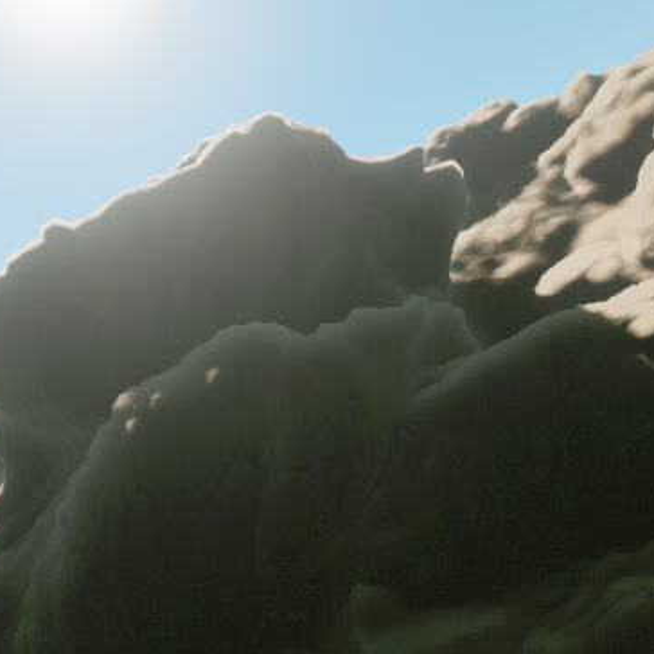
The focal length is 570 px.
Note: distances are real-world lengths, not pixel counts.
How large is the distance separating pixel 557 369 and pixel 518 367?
1872mm

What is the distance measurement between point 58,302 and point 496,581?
38171 mm

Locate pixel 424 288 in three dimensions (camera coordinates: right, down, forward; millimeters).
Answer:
(8160, -3309, 51667)

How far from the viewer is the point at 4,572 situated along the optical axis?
39.9 meters

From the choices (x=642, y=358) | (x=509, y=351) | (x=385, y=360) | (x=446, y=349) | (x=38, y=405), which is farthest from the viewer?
(x=38, y=405)

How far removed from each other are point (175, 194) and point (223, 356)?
76.6ft

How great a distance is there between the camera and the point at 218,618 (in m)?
24.3

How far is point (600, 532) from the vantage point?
2320cm

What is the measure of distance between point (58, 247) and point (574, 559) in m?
42.5

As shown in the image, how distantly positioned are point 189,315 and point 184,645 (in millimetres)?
24368

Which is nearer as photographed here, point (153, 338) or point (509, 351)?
point (509, 351)

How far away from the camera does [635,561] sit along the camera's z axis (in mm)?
21146

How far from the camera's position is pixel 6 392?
47.9 meters

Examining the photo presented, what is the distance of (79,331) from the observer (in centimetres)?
4458

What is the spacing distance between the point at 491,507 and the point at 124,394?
16741 millimetres

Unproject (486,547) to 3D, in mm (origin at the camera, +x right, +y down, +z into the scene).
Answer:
(6175, 8836, 23702)

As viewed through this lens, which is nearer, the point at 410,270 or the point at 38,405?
the point at 38,405

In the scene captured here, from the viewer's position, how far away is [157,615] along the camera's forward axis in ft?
74.7

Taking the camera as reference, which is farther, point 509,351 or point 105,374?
point 105,374

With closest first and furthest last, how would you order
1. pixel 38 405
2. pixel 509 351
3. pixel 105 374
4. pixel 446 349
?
pixel 509 351 → pixel 446 349 → pixel 105 374 → pixel 38 405

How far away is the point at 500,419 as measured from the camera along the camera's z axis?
25.9 metres

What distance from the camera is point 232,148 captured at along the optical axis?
46976 millimetres

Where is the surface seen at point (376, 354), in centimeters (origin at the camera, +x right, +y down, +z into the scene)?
(236, 149, 3047)
